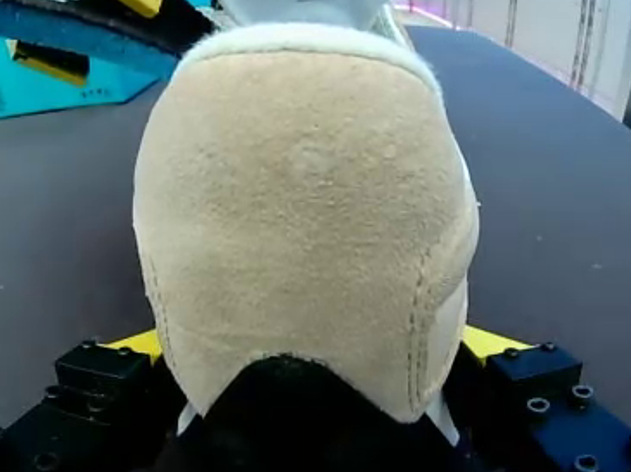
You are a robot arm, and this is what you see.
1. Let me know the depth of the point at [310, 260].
About 0.063 m.
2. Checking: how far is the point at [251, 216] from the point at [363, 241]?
About 0.020 m.
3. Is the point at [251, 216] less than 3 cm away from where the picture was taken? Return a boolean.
False
